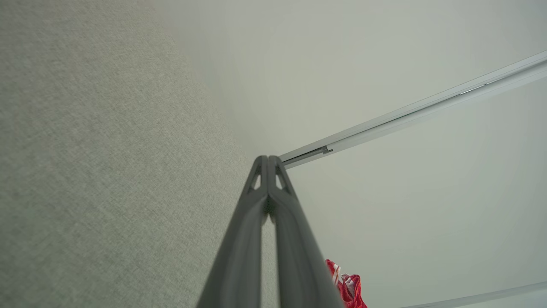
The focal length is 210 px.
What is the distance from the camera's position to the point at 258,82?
656mm

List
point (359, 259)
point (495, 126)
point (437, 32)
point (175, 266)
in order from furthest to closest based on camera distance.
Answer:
point (359, 259)
point (495, 126)
point (437, 32)
point (175, 266)

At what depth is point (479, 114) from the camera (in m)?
0.60

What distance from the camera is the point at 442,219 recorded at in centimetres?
78.3

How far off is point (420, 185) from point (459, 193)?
0.14 metres

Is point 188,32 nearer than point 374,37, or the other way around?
point 374,37

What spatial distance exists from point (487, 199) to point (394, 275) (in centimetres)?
51.4

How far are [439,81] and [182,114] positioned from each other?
2.251 ft

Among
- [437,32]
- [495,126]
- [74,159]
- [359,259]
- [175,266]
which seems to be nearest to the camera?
[74,159]

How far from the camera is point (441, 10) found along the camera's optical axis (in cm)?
51.1

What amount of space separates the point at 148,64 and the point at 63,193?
0.18m

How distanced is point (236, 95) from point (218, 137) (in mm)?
385

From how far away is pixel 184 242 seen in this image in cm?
19.8

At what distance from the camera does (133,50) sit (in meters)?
0.24

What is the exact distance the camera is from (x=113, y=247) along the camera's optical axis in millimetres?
146

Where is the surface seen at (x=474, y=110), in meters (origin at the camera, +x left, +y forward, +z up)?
(-0.603, 0.603, 0.116)

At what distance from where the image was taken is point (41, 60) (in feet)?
0.48

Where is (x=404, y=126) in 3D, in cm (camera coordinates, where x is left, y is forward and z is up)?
(-41.8, 65.7, 7.2)

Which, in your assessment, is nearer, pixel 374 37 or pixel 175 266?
pixel 175 266

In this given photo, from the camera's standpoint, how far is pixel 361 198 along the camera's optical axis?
0.80 metres

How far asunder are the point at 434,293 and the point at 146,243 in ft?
4.44

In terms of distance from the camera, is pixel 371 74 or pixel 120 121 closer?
pixel 120 121

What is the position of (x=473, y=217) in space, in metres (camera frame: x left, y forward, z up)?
(-0.758, 0.761, -0.259)
